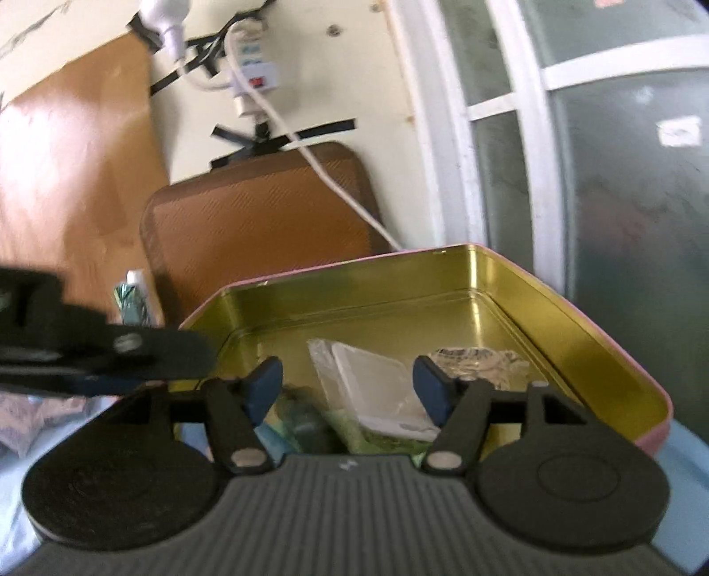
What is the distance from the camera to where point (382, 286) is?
373 mm

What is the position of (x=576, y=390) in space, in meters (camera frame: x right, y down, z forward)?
(0.148, 0.067, 0.167)

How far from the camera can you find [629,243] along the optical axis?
0.194m

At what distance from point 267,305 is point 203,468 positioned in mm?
338

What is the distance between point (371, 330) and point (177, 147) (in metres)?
0.400

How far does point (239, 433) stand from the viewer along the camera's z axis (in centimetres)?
6.5

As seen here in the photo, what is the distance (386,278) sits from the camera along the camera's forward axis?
36.9cm

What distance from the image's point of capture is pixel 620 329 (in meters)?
0.222

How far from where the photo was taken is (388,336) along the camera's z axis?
324 mm

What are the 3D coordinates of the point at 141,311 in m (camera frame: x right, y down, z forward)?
(-0.303, 0.037, 0.420)

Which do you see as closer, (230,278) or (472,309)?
(472,309)

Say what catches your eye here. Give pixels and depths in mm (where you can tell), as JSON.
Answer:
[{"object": "wrapper", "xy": [479, 361], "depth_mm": 207}, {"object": "clear pouch", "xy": [377, 386]}]

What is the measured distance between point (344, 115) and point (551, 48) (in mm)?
339

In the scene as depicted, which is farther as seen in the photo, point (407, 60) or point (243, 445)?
point (407, 60)

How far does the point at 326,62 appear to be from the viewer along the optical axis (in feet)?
1.445

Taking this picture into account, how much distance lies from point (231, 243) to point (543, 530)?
48.1 cm

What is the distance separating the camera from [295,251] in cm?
47.8

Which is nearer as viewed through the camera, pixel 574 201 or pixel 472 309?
pixel 574 201
